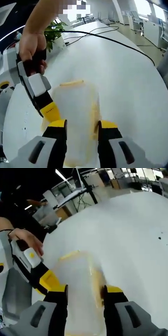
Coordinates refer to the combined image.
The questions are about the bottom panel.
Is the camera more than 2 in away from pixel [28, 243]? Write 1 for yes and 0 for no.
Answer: 1
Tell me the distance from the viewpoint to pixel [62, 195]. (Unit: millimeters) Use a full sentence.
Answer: In this image, the depth of pixel [62, 195] is roughly 4002 mm.
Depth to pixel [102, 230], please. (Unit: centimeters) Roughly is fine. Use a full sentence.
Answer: Seen from the camera, pixel [102, 230] lies at a depth of 27 cm.
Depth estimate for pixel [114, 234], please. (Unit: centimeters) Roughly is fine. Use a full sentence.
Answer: From where the picture was taken, pixel [114, 234] is about 23 cm away.
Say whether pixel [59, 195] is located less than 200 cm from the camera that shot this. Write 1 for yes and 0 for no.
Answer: 0
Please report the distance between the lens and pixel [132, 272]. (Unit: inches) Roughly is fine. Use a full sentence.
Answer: In this image, the depth of pixel [132, 272] is roughly 6 in.
